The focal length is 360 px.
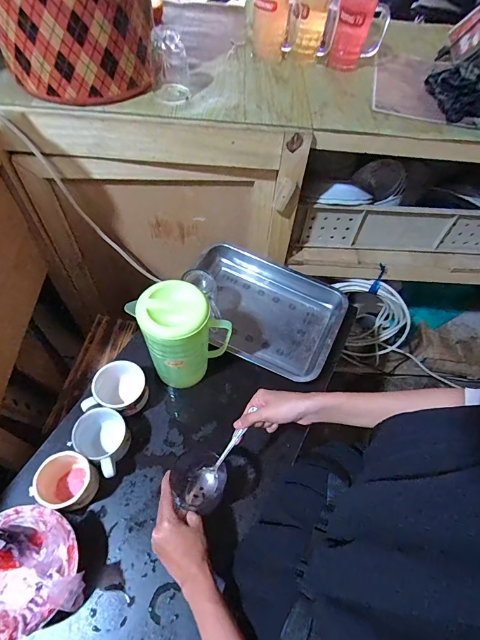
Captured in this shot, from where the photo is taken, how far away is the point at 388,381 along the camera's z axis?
154.5cm

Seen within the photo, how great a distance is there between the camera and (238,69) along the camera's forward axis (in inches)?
31.28

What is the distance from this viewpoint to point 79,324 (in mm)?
1094

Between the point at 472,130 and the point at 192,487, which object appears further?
the point at 472,130

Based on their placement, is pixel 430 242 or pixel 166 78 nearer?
pixel 166 78

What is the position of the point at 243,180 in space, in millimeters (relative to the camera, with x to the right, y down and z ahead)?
(10, -295, 782)

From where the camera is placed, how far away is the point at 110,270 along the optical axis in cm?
100.7

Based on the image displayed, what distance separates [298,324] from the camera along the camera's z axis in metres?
0.795

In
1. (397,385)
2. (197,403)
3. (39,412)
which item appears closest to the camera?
(197,403)

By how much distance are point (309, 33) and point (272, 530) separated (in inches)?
39.02

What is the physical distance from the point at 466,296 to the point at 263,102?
4.414 feet

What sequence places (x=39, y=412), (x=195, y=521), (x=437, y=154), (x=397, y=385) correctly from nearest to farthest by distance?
(x=195, y=521)
(x=437, y=154)
(x=39, y=412)
(x=397, y=385)

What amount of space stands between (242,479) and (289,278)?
0.463 metres

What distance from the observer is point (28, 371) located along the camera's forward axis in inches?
33.62

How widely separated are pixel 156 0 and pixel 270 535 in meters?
1.181

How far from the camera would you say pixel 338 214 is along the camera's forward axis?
90.1cm

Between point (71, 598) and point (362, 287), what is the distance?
3.106 feet

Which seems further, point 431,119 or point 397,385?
point 397,385

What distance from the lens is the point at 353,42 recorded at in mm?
836

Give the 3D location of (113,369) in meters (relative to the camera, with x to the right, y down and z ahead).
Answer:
(-0.226, 0.091, 0.642)

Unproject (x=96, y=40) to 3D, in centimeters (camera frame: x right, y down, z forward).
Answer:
(-22.9, -44.8, 60.7)

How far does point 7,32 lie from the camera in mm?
604

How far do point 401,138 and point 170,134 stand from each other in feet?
1.475
